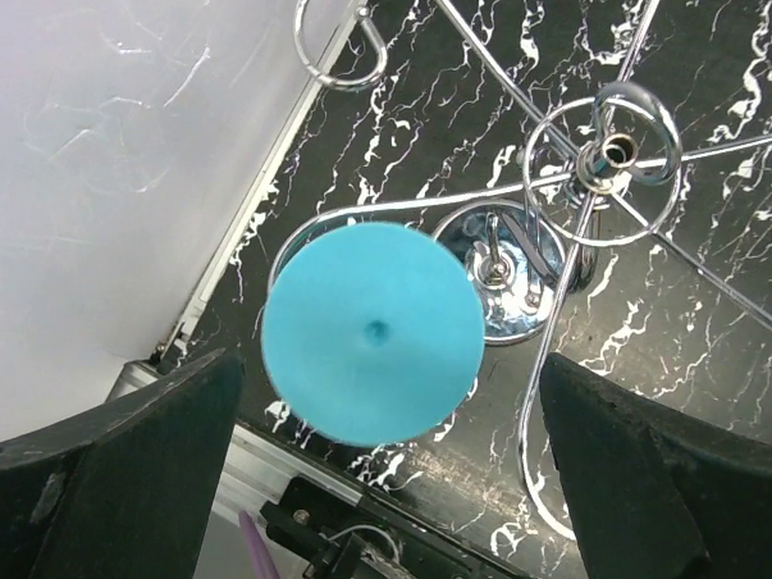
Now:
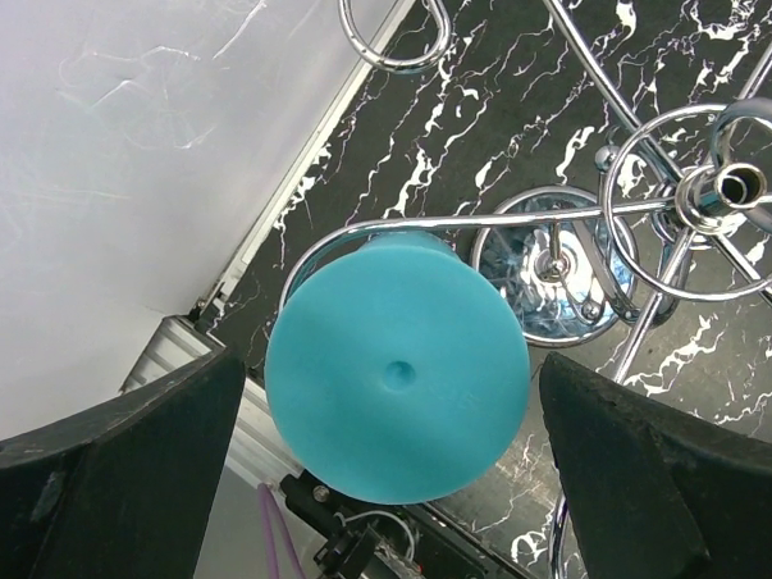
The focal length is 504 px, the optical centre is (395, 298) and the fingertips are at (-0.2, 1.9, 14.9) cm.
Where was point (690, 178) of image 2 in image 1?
[585, 152]
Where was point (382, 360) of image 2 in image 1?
[360, 322]
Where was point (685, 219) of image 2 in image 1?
[586, 184]
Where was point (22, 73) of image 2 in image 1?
out of view
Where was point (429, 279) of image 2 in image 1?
[398, 254]
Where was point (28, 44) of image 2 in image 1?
out of view
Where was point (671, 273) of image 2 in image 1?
[583, 228]
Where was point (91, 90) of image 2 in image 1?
[53, 139]
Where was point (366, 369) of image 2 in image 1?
[347, 332]
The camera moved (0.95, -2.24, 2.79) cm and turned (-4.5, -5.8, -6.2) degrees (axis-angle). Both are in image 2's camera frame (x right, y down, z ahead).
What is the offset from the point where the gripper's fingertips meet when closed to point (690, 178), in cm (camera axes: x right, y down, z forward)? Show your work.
Same point in image 1: (585, 152)
Lens distortion: small
With the camera's turn undone = (585, 152) rotated by (4.5, 5.8, 6.2) degrees = (670, 126)
Shift in y = 126 − 178 = -52 px
Pixels from centre = 126 − 298 = -172 px
Depth = (focal length × move down − pixels from centre × move ahead) ÷ shift = (504 × (-2.24) − (-172) × 2.79) ÷ (-52) = (-1128.96 − (-479.88)) ÷ (-52) = -649.08 ÷ (-52) = 12.5 cm
Right of the camera = (x − centre x) × depth ÷ focal length = (690 − 395) × 12.5 ÷ 504 = 7.3 cm
Down from the camera = (y − centre y) × depth ÷ focal length = (178 − 298) × 12.5 ÷ 504 = -3.0 cm
Offset = (right, down, depth) − fingertips = (7.3, -3.0, 12.5) − (-0.2, 1.9, 14.9) = (7.5, -4.9, -2.4) cm
Between the fingers? no
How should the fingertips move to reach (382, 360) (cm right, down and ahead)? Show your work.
Same point in image 1: (360, 322)
Lens distortion: small
With the camera's turn undone = (360, 322) rotated by (4.5, 5.8, 6.2) degrees = (411, 281)
Shift in y = 281 − 360 = -79 px
Pixels from centre = 281 − 298 = -17 px
Depth = (focal length × move down − pixels from centre × move ahead) ÷ shift = (504 × (-2.24) − (-17) × 2.79) ÷ (-79) = (-1128.96 − (-47.43)) ÷ (-79) = -1081.53 ÷ (-79) = 13.7 cm
Right of the camera = (x − centre x) × depth ÷ focal length = (382 − 395) × 13.7 ÷ 504 = -0.4 cm
Down from the camera = (y − centre y) × depth ÷ focal length = (360 − 298) × 13.7 ÷ 504 = 1.7 cm
Offset = (right, down, depth) − fingertips = (-0.4, 1.7, 13.7) − (-0.2, 1.9, 14.9) = (-0.2, -0.2, -1.2) cm
Between the fingers? maybe
